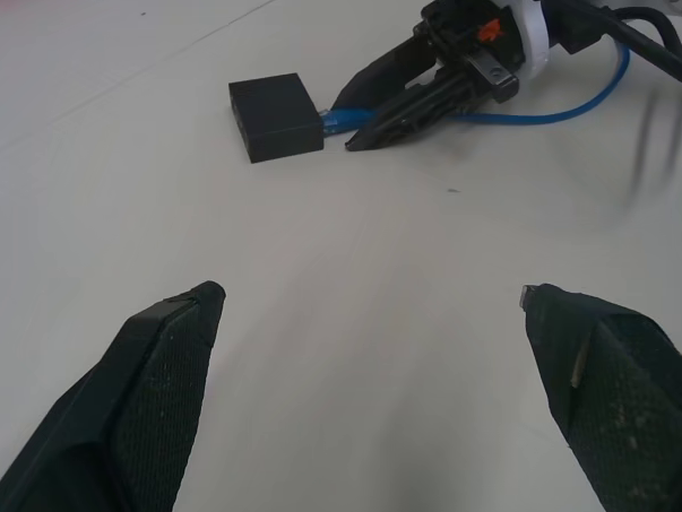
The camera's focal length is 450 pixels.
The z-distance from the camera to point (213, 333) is 3.8 inches.
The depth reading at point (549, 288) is 3.7 inches.
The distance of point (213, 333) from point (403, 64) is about 8.7 inches.
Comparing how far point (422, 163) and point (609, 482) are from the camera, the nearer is point (609, 482).
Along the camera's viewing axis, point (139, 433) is 2.5 inches out.
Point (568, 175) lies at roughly 9.9 inches from the camera.
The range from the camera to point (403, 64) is 10.4 inches.
